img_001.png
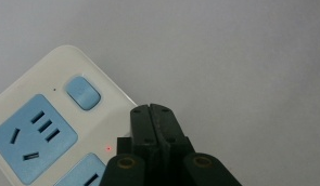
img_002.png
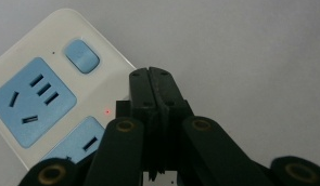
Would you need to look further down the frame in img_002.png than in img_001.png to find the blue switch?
no

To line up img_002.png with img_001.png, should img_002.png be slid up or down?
down

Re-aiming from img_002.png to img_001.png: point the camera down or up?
up

